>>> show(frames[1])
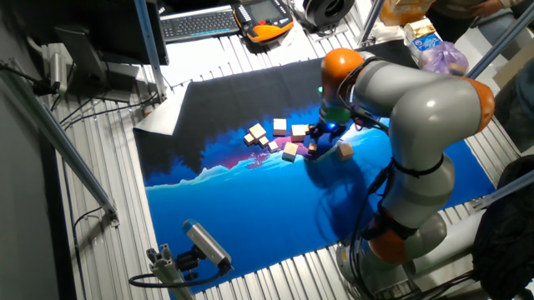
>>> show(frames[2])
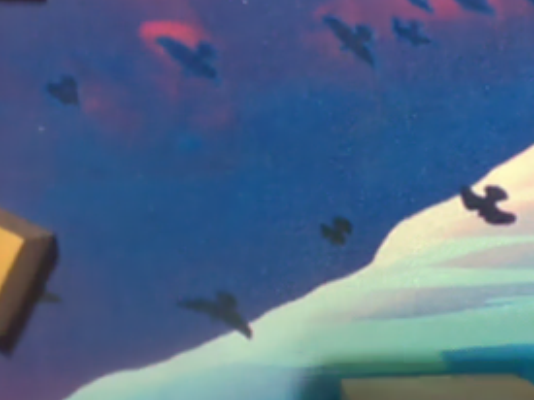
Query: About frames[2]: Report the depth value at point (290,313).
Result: Somewhere near 240 millimetres.
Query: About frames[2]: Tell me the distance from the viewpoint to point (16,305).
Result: The camera is 235 millimetres from point (16,305).
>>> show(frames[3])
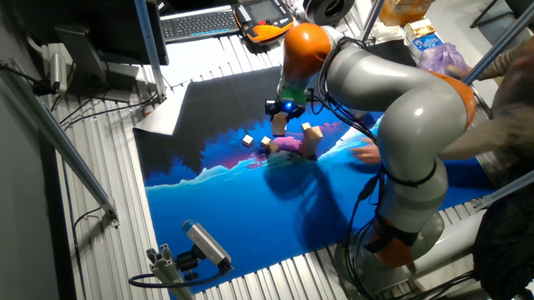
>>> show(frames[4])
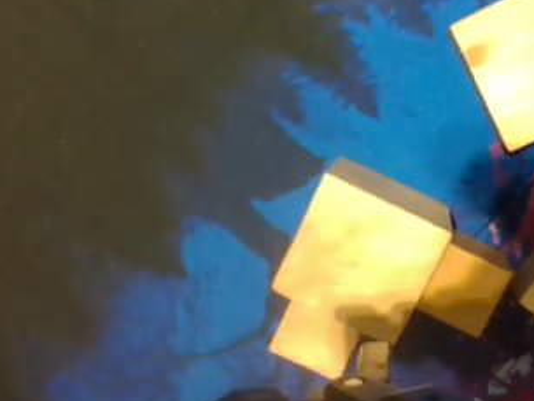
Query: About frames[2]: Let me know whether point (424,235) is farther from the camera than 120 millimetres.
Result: yes
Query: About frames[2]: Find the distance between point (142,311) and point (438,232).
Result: Straight line: 84 millimetres.
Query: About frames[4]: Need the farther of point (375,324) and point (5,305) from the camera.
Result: The more distant is point (5,305).
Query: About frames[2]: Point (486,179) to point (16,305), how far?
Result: About 131 millimetres, straight-line.
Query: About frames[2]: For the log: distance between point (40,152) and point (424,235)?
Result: I get 107 millimetres.
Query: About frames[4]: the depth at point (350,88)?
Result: Roughly 320 millimetres.
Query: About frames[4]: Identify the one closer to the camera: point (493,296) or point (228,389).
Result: Point (493,296) is the nearer one.
